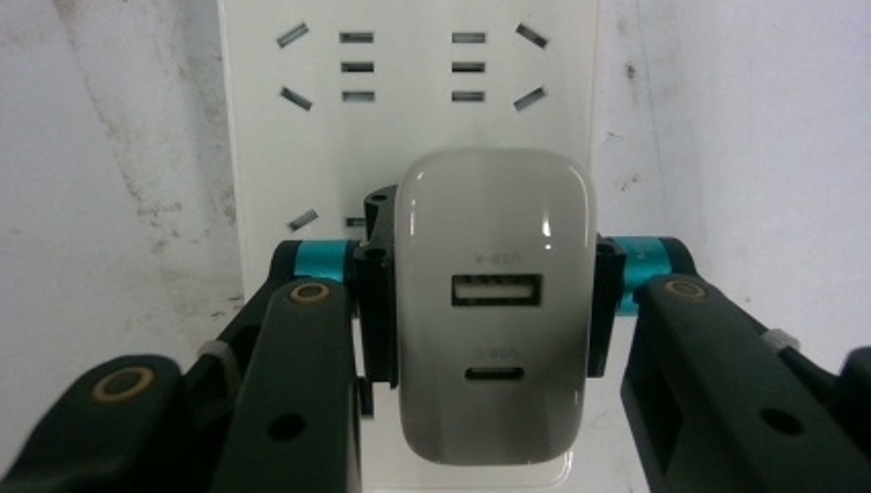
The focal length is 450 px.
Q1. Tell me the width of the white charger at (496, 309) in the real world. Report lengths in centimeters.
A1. 3.5 cm

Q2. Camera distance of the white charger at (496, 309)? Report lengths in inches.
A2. 3.2 in

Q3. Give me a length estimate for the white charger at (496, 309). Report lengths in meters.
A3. 0.060 m

